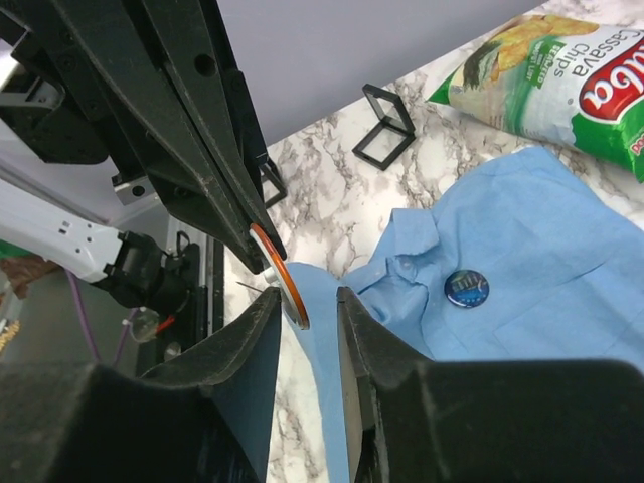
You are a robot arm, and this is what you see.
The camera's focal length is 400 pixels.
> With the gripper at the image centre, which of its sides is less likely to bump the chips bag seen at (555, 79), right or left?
left
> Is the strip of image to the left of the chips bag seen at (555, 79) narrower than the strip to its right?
no
